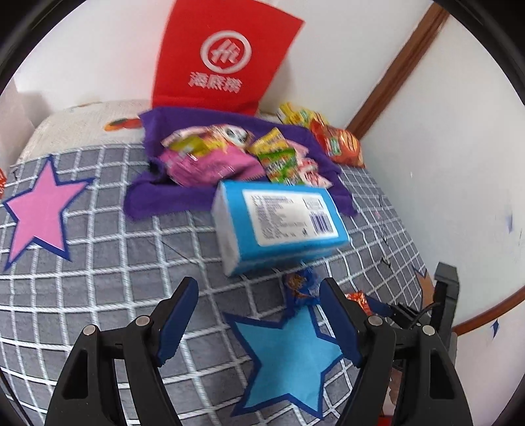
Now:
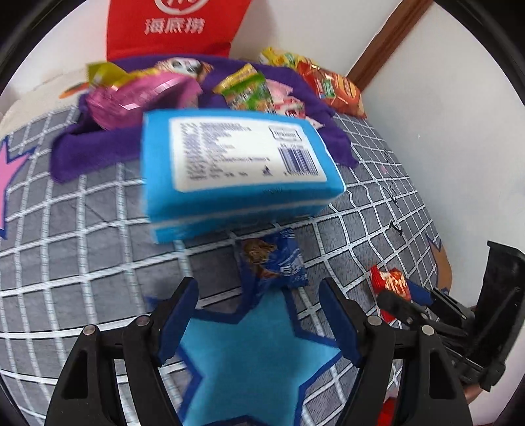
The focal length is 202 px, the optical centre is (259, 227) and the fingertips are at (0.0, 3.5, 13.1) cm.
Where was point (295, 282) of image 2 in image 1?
[317, 301]
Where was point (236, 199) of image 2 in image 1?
[288, 250]
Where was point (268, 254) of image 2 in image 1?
[301, 283]
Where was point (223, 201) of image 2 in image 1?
[282, 251]
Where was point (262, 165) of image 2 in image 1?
[302, 228]
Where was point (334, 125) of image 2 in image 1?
[340, 183]
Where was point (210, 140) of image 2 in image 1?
[271, 211]
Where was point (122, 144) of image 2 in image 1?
[196, 199]
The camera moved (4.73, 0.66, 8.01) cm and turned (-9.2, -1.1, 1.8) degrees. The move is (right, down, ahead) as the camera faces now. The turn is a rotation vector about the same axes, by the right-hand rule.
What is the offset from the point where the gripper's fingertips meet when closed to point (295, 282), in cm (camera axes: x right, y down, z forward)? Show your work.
In image 1: (317, 301)
Lens distortion: too large to triangulate
Depth by eye: about 15.2 cm
Right of the camera: about 2.8 cm
Down from the camera: about 4.3 cm
Offset = (right, down, depth) - fingertips = (2.8, 4.3, 15.2) - (0.0, 3.5, 13.1) = (2.8, 0.8, 2.1) cm
Between the fingers? no
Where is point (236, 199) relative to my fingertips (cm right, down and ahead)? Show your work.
In image 1: (288, 250)
Lens distortion: small
With the camera's turn undone = (288, 250) rotated by (9.2, 1.1, -1.8) degrees = (292, 217)
Parallax in x = 292 - 236 = 56 px
Pixels from centre = 292 - 259 = 33 px
Depth = (focal length * move right - pixels from centre * move ahead) / parallax = (202 * 4.73 - 33 * 8.01) / 56 = (955.46 - 264.33) / 56 = 691.13 / 56 = 12.3 cm
Right of the camera = (x - centre x) * depth / focal length = (236 - 259) * 12.3 / 202 = -1.4 cm
Down from the camera = (y - centre y) * depth / focal length = (199 - 227) * 12.3 / 202 = -1.7 cm
Offset = (right, down, depth) - fingertips = (-1.4, -1.7, 12.3) - (0.0, 3.5, 13.1) = (-1.4, -5.2, -0.8) cm
Between the fingers? no
